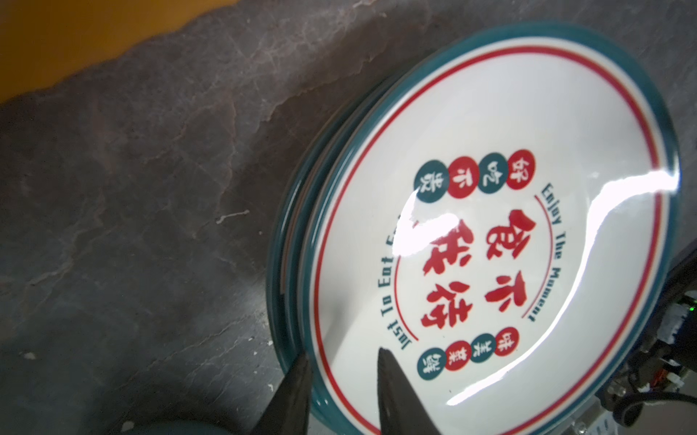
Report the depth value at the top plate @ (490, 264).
roughly 5.2 inches

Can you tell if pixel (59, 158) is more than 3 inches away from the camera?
yep

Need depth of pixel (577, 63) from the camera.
roughly 4.0 inches

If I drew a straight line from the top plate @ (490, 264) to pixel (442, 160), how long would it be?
roughly 2.5 inches

